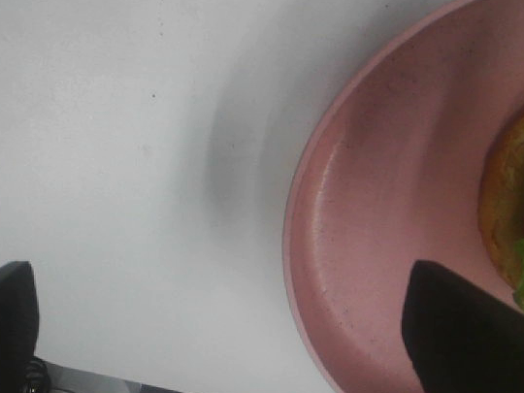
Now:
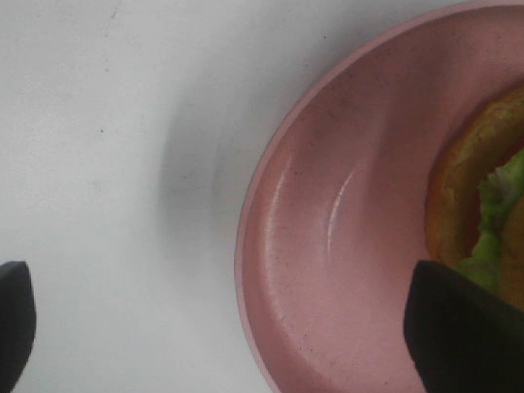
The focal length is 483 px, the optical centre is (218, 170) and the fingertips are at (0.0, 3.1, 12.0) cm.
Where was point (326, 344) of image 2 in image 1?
[368, 321]
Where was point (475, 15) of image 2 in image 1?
out of view
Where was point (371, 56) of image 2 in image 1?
[436, 26]
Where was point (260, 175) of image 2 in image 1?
[313, 146]
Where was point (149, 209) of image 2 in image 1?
[197, 176]
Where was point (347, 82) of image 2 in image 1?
[409, 53]
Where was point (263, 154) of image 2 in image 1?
[318, 125]
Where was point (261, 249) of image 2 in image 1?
[308, 222]
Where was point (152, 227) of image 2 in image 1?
[199, 195]
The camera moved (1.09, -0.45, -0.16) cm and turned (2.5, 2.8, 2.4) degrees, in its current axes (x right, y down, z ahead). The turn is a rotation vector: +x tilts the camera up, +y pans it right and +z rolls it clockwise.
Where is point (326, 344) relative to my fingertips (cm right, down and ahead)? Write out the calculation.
Match in image 1: (368, 321)
Lens distortion: small
With the camera's turn undone = (368, 321) rotated by (-2.5, -2.8, -2.4) degrees = (351, 336)
Parallax in x = 351 − 326 = 25 px
Pixels from centre = 351 − 218 = 133 px
Depth = (focal length × move right − pixels from centre × move ahead) / parallax = (483 × 1.09 − 133 × (-0.16)) / 25 = (526.47 − (-21.28)) / 25 = 547.75 / 25 = 21.9 cm
Right of the camera = (x − centre x) × depth / focal length = (326 − 218) × 21.9 / 483 = 4.9 cm
Down from the camera = (y − centre y) × depth / focal length = (344 − 170) × 21.9 / 483 = 7.9 cm
Offset = (right, down, depth) − fingertips = (4.9, 7.9, 21.9) − (0.0, 3.1, 12.0) = (4.9, 4.8, 9.9) cm
Between the fingers? no
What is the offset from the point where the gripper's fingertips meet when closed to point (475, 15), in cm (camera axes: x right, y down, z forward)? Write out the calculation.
Match in image 1: out of view, so can't triangulate
Estimated depth ≈ 18.3 cm
Right of the camera ≈ 9.6 cm
Down from the camera ≈ -5.8 cm
Offset = (right, down, depth) − fingertips = (9.6, -5.8, 18.3) − (0.0, 3.1, 12.0) = (9.6, -8.9, 6.3) cm
Between the fingers? no
